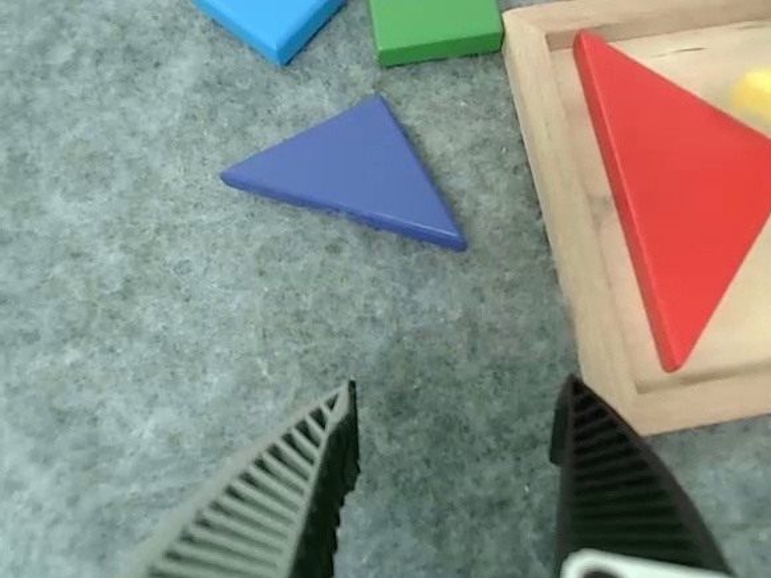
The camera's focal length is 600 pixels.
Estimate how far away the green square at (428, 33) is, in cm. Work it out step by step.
Real size: about 3.0 cm
Endpoints: (373, 33), (503, 33)
Size in pixels = 503 - 373 = 130 px
Depth = focal length * real size / size in pixels = 600 * 3.0 / 130 = 13.8 cm
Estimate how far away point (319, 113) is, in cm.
13.7
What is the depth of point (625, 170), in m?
0.130
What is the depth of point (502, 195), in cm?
13.2
